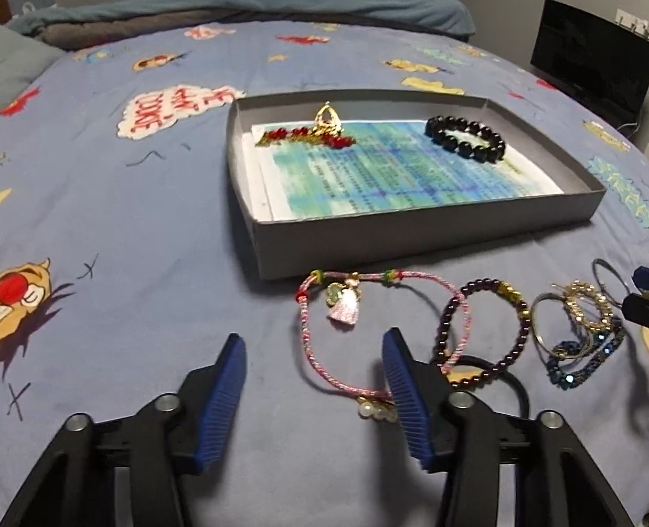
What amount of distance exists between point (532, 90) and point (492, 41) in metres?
1.590

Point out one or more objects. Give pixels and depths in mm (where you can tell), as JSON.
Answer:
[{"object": "dark purple bead bracelet", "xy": [483, 327]}, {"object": "black bead bracelet", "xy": [466, 137]}, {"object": "shallow grey tray", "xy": [425, 232], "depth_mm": 161}, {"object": "pink cord bracelet", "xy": [315, 364]}]

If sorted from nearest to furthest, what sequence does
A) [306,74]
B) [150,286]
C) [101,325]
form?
[101,325] → [150,286] → [306,74]

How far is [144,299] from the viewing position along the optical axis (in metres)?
0.147

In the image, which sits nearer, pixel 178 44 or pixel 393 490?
pixel 393 490

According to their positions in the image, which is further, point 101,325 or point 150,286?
point 150,286

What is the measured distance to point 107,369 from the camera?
113mm

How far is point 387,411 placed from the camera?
0.393ft

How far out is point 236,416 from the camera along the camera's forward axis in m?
0.113

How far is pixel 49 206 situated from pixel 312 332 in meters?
0.234

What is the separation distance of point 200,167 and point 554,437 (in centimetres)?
25.8

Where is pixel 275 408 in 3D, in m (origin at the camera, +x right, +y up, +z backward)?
(-0.019, -0.057, -0.117)

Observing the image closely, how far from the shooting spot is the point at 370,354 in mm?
137

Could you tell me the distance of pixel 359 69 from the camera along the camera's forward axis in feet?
1.476

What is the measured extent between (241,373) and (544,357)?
0.152 m

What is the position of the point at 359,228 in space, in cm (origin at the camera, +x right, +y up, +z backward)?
(1.6, 1.6, -14.7)

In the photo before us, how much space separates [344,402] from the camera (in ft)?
0.400

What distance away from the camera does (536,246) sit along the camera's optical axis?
0.627 feet
